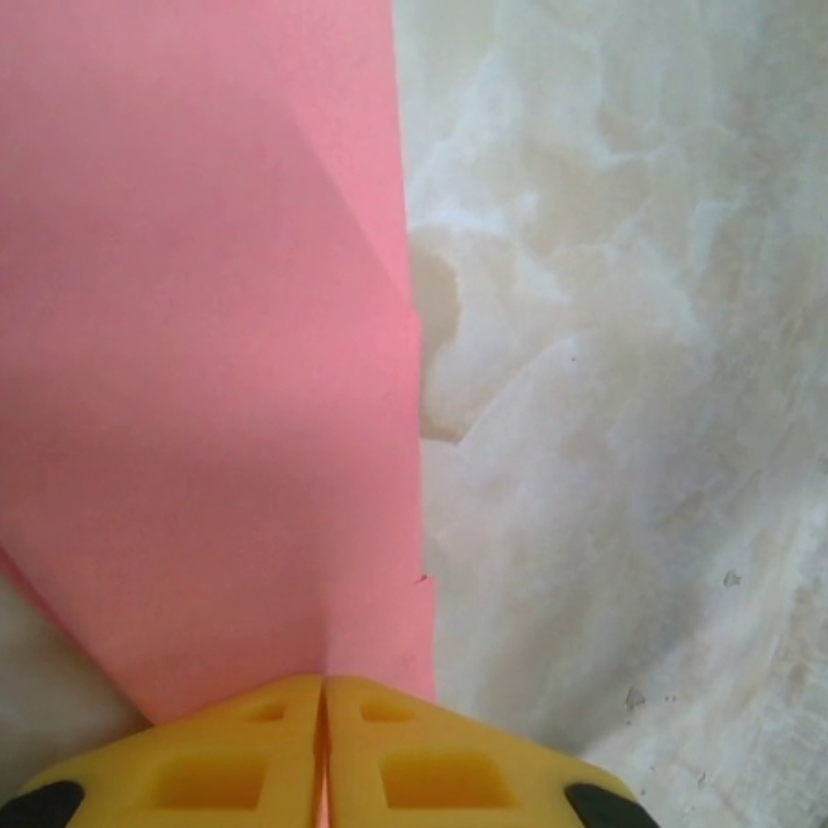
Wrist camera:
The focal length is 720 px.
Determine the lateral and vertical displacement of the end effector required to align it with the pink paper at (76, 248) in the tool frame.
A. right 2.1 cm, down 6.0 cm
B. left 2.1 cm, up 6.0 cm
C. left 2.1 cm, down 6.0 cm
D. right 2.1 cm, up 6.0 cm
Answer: B
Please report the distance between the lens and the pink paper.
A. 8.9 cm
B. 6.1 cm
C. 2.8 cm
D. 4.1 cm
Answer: B
